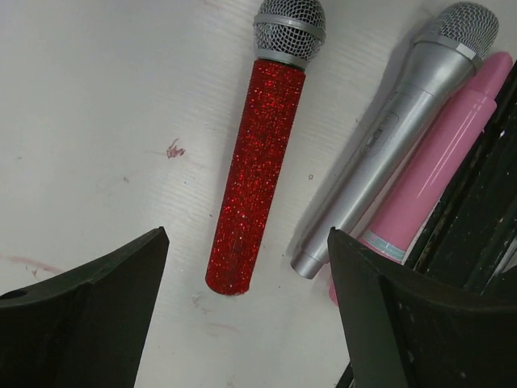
left or right from the jaws to the silver-grey microphone at 447,54: right
the glittery red microphone at 289,26 from gripper fingertips: 137 mm
the silver-grey microphone at 447,54 approach-axis distance ahead of gripper: 129 mm
